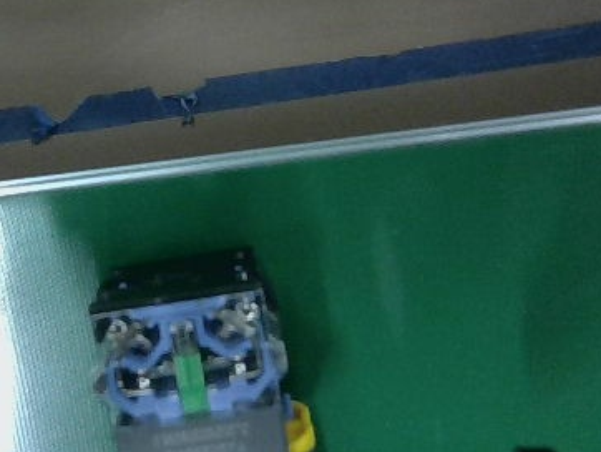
**Judging from the image, how far is pixel [558, 364] from pixel [473, 203] (centimetres)?**
4.2

**Is the distance from the camera to pixel [473, 203] smaller than the distance from the camera to pixel [369, 128]? Return a boolean.**
True

**Which is closest to the camera between pixel [286, 34] and pixel [432, 196]?**
pixel [432, 196]

**between pixel [156, 45] and pixel [558, 364] which is further from camera**
pixel [156, 45]

